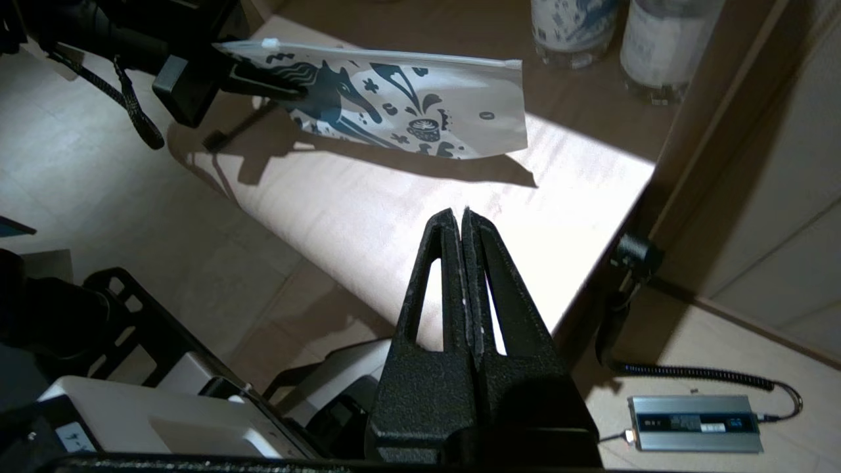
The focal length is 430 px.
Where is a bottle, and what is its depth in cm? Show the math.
Pixel: (573, 23)
Endpoints: (533, 34), (612, 34)
Size in the image = 612 − 533 = 79 px
Real size ≈ 6.3 cm
Depth = focal length × real size ÷ size in the image = 430 × 6.3 ÷ 79 = 34.3 cm
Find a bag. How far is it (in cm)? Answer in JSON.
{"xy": [428, 104], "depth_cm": 27.2}
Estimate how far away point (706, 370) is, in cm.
89.2
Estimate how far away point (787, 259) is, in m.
0.659
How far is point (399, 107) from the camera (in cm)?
28.8
